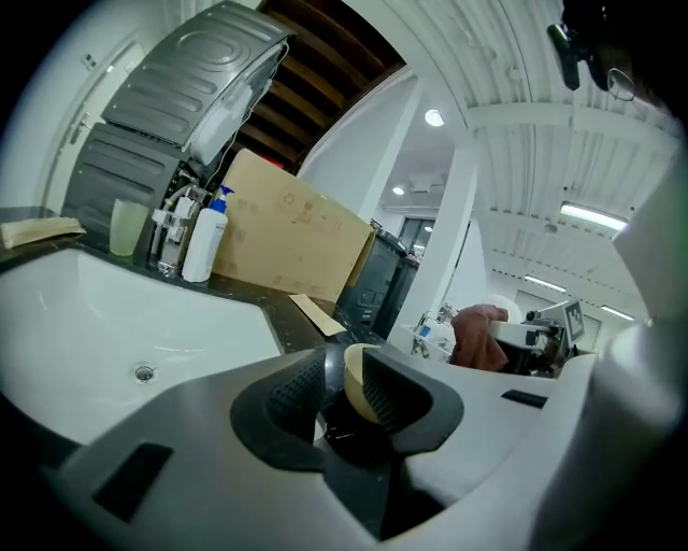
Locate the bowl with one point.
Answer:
(355, 380)

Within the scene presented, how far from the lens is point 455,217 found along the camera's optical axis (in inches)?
49.09

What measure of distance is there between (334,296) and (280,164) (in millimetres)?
2071

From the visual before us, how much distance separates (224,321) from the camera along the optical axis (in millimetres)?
219

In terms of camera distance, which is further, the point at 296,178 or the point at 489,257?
the point at 489,257

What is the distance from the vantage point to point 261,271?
0.451 metres

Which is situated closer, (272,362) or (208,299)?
(272,362)

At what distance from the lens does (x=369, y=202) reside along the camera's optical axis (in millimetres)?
849

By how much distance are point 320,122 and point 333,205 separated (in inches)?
63.16

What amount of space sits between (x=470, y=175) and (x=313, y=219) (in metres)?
1.668

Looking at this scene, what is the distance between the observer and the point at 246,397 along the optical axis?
0.050 metres

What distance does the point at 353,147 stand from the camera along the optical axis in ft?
3.686

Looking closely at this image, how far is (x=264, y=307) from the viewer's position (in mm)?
319

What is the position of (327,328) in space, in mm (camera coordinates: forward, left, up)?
(320, 35, -116)

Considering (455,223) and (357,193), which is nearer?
(357,193)

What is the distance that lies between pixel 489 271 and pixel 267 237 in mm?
6114

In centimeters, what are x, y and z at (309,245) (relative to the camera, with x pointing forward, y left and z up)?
(51.0, 11.4, 8.3)

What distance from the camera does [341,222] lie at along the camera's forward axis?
547mm
